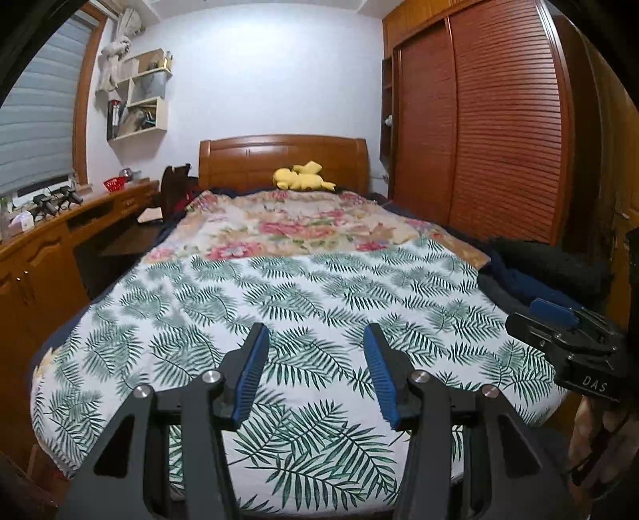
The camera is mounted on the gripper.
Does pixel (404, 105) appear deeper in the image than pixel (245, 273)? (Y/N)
Y
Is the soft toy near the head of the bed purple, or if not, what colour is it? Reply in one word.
Yellow
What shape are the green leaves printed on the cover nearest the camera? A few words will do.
Feathery, palm-like fronds
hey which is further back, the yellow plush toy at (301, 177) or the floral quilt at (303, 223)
The yellow plush toy
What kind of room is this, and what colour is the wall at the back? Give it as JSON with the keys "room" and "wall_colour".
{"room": "bedroom", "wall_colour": "white"}
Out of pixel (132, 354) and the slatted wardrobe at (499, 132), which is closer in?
Pixel (132, 354)
